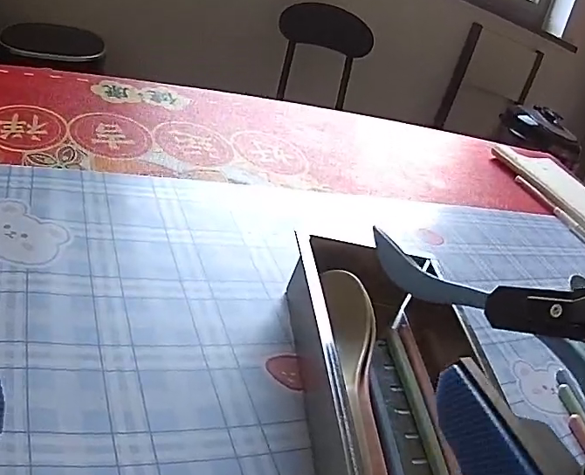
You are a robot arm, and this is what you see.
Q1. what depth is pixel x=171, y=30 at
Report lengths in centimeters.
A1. approx. 119.1 cm

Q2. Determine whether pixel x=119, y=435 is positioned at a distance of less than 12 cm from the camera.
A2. no

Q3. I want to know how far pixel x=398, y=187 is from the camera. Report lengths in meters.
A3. approx. 0.517 m

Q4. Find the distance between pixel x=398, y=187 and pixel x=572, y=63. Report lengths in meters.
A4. approx. 1.696 m

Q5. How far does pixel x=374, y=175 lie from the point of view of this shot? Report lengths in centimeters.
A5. approx. 52.1 cm

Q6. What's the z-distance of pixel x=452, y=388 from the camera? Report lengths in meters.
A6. approx. 0.111 m

